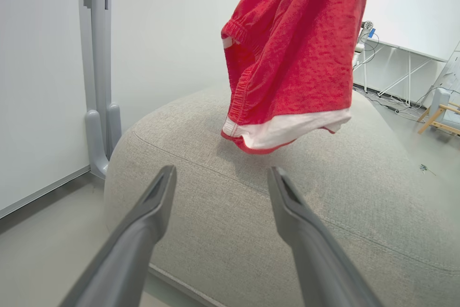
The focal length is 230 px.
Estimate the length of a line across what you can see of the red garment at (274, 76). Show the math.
Physical span ≈ 14.3 cm
Endpoints: (229, 76), (351, 76)
Span in pixels = 351 - 229 = 122 px
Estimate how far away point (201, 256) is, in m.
0.324
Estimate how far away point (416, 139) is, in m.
1.862
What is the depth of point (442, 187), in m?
1.227
